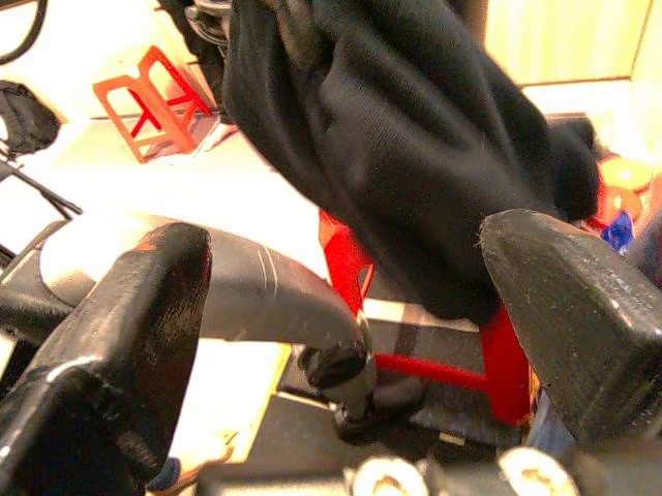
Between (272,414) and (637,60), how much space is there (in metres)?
1.15

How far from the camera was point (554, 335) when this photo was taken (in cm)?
7.4

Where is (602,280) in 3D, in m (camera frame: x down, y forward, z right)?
(0.006, 0.064, 0.042)

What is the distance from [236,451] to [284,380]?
167mm

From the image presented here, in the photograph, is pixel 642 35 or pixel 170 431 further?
pixel 642 35

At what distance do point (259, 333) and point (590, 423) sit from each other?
1.035 feet

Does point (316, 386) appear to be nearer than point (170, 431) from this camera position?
No

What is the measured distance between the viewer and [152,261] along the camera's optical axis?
7.1 cm

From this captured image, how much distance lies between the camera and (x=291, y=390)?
2.948 feet

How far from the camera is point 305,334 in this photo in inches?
16.42

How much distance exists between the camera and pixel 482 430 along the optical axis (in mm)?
746

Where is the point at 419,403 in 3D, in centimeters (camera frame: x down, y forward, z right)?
(31.1, 81.3, 17.1)

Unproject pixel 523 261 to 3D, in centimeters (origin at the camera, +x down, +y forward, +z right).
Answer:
(0.4, 8.2, 3.8)

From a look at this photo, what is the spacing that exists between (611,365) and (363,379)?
59.0cm

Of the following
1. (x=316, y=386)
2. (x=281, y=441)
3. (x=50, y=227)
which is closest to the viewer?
(x=50, y=227)

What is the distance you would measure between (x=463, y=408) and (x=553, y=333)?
79.6cm

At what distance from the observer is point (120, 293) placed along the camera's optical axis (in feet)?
0.21

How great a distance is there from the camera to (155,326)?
0.07 metres

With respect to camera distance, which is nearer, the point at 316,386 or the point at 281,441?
the point at 316,386

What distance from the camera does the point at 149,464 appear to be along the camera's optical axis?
6.6cm

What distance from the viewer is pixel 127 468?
0.207 feet

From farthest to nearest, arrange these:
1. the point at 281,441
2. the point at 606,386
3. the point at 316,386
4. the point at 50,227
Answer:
the point at 281,441
the point at 316,386
the point at 50,227
the point at 606,386

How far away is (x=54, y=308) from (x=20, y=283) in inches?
1.05
